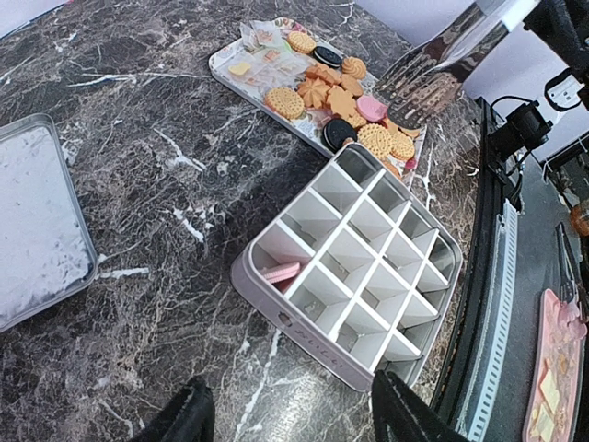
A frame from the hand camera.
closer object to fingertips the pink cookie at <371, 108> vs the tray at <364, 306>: the tray
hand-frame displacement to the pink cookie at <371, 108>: right: 4.3 inches, up: 2.6 inches, forward: 14.3 inches
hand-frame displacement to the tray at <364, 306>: right: 2.4 inches, down: 3.0 inches, forward: 5.4 inches
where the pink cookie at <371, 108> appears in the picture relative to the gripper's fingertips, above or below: above
